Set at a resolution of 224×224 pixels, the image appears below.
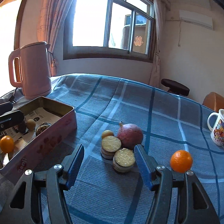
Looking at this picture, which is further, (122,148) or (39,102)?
(39,102)

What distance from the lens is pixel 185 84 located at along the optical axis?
72.66 inches

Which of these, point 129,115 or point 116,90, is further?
point 116,90

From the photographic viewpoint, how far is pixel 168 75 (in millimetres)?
2083

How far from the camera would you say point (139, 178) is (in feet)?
0.463

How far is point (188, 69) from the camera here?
168.7cm

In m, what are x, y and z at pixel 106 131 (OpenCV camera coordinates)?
(-0.011, 0.038, 0.202)

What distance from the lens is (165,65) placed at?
6.763ft

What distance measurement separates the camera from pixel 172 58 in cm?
187.5

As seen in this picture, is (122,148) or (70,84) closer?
(122,148)

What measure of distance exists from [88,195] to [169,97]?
0.366 metres

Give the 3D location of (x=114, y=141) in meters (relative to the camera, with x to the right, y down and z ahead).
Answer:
(0.004, 0.049, 0.171)

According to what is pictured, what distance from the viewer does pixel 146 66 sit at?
1.963m

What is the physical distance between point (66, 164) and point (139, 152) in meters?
0.070

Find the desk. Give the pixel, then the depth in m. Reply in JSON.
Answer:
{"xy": [141, 107], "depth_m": 0.328}

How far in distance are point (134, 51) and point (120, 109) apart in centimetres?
182.6

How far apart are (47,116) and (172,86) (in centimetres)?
195.5

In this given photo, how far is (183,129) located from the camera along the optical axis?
26.0cm
